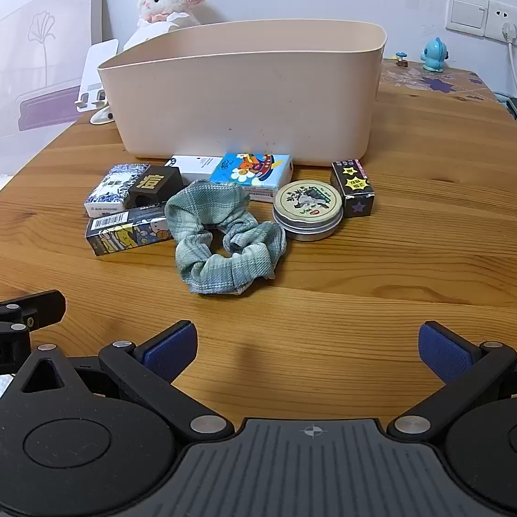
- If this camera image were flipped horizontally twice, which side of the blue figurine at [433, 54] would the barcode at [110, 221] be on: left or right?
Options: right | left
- left
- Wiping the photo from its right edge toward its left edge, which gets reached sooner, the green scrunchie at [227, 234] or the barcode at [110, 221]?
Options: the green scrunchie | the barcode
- the green scrunchie
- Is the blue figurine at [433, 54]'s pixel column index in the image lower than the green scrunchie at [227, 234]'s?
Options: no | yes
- no
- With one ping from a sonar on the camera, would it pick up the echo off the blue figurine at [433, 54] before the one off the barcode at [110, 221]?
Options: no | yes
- no
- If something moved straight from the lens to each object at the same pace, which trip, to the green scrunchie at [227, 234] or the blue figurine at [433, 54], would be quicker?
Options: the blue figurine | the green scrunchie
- the green scrunchie
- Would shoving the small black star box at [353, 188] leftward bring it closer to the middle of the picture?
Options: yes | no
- yes
